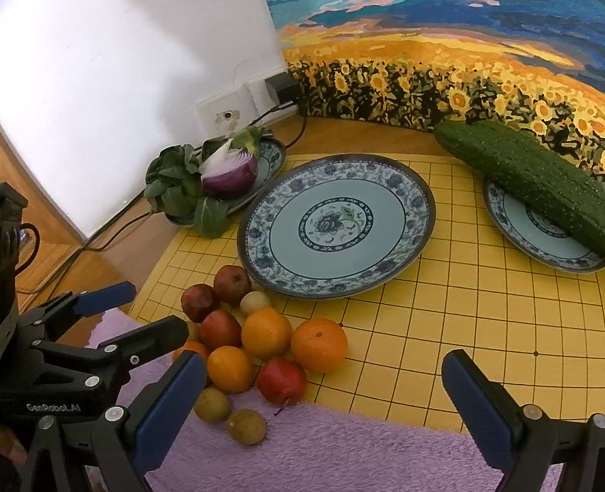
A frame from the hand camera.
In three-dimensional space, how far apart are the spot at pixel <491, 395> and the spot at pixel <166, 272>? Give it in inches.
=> 12.4 inches
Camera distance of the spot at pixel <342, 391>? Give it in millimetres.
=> 164 millimetres
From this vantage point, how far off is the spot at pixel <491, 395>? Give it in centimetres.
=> 6.4 centimetres
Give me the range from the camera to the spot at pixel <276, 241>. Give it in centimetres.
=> 26.2 centimetres
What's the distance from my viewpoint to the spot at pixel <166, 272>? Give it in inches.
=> 11.7 inches
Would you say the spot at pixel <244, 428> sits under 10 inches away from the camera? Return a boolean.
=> true
